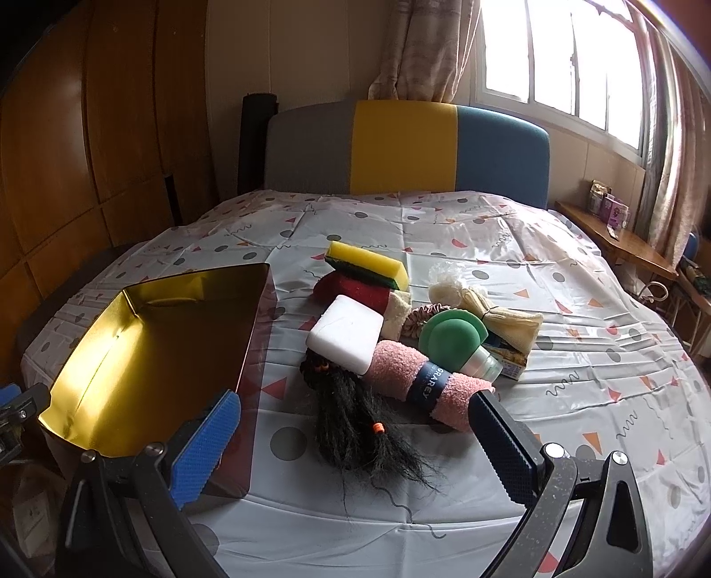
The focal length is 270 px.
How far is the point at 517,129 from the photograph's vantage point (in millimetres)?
683

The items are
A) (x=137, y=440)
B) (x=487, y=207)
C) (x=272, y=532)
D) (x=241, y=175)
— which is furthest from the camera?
(x=241, y=175)

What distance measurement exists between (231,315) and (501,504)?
0.36 meters

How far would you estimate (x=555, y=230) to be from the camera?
20.00 inches

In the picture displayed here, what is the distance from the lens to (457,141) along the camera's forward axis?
30.11 inches

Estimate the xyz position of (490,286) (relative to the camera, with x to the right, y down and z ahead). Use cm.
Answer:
(21.8, -3.8, 39.6)

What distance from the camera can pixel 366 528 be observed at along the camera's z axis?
14.7 cm

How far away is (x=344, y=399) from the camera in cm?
19.7

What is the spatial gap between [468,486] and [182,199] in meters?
1.47

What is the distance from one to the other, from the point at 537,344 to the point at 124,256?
38.07 inches

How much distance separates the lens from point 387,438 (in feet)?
0.58

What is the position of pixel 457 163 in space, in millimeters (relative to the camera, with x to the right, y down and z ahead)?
(356, -505, 795)

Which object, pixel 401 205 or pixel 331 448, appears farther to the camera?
pixel 401 205

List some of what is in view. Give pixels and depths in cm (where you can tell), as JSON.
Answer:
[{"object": "wooden shelf", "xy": [622, 235]}, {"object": "green puff", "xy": [449, 334], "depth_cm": 25.6}, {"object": "pink rolled sock", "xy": [422, 382], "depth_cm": 21.6}, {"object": "scrunchie", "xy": [417, 315], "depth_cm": 30.0}, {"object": "white foam block", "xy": [347, 334], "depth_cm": 23.8}, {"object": "cream mesh ball", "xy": [448, 289]}]

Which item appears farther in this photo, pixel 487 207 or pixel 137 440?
pixel 487 207

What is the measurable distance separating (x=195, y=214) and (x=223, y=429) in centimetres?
145.1

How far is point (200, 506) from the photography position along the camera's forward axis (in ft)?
0.48

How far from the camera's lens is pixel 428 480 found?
178mm
